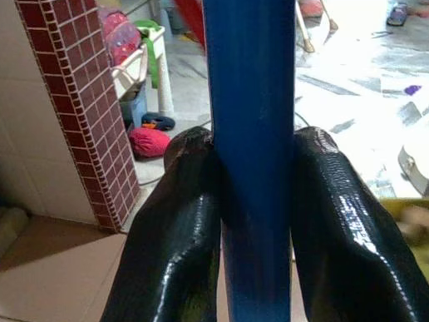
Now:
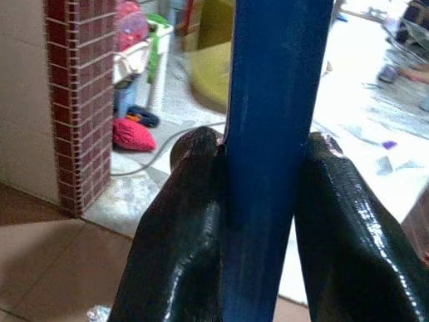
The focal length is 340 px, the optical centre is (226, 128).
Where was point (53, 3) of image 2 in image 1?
[38, 36]
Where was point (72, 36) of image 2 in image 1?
[64, 63]
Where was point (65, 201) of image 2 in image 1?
[102, 220]
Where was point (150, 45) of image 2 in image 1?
[145, 51]
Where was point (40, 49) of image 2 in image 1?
[39, 83]
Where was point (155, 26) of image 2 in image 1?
[147, 31]
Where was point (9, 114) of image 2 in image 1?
[29, 151]
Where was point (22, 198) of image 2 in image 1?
[62, 225]
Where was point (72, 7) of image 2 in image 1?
[56, 35]
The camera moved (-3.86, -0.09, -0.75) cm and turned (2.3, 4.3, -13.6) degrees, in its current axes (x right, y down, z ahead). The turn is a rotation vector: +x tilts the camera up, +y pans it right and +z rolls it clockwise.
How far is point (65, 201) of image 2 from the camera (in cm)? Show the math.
Match in image 1: (102, 220)
Lens distortion: small
Corrected for the turn = (102, 220) rotated by (-2.3, -4.3, 13.6) degrees = (50, 202)
Disparity in x = 50 − 65 = -15 px
Pixels from centre = 50 − 226 = -176 px
Depth = (focal length × move right − pixels from centre × move ahead) ÷ disparity = (340 × (-3.86) − (-176) × (-0.75)) ÷ (-15) = (-1312.4 − 132) ÷ (-15) = -1444.4 ÷ (-15) = 96.3 cm
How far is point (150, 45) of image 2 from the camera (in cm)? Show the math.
Match in image 1: (145, 51)
Lens distortion: small
Corrected for the turn = (145, 51) rotated by (-2.3, -4.3, 13.6) degrees = (138, 44)
Disparity in x = 138 − 150 = -12 px
Pixels from centre = 138 − 226 = -88 px
Depth = (focal length × move right − pixels from centre × move ahead) ÷ disparity = (340 × (-3.86) − (-88) × (-0.75)) ÷ (-12) = (-1312.4 − 66) ÷ (-12) = -1378.4 ÷ (-12) = 114.9 cm
